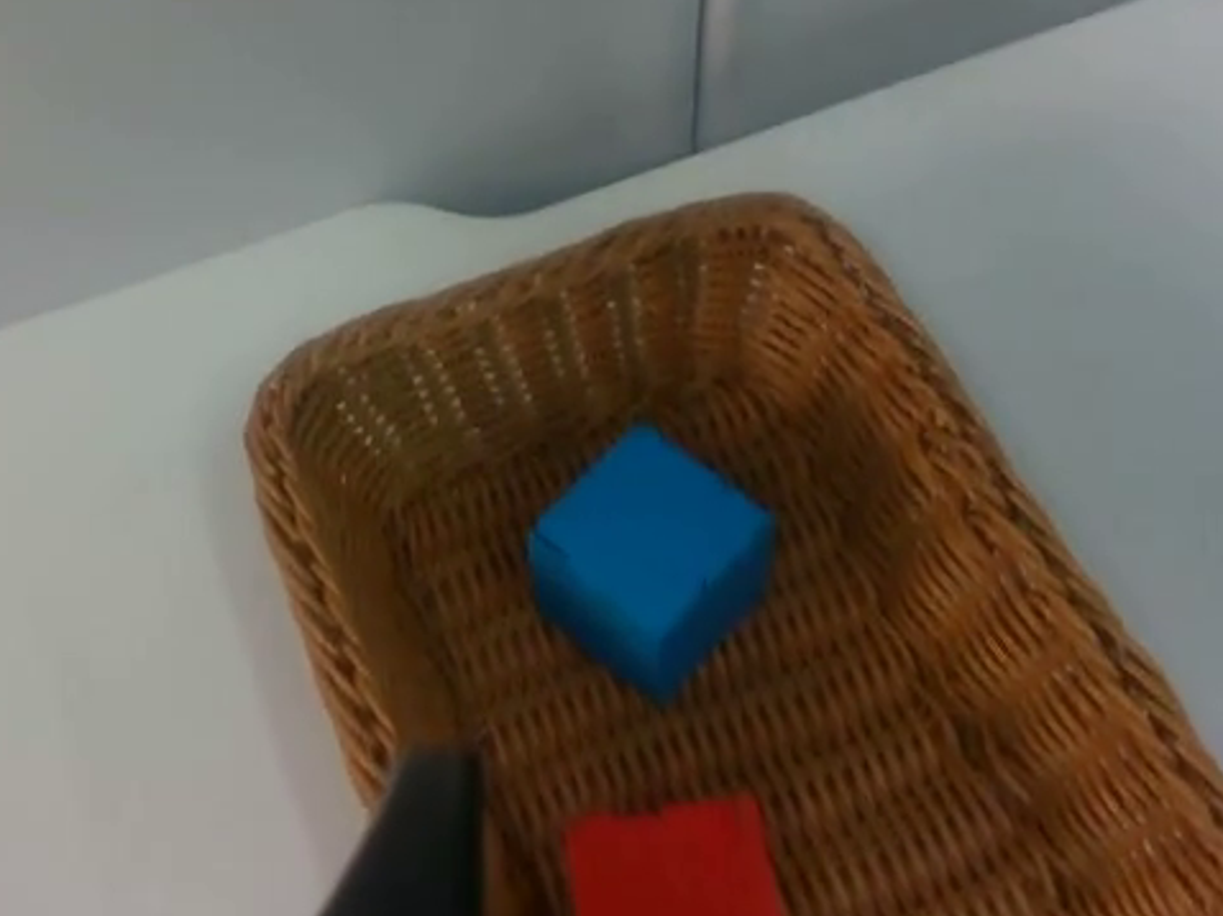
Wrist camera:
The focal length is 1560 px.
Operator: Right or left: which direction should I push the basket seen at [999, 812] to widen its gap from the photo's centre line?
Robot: right
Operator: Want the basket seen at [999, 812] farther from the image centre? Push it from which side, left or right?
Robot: left
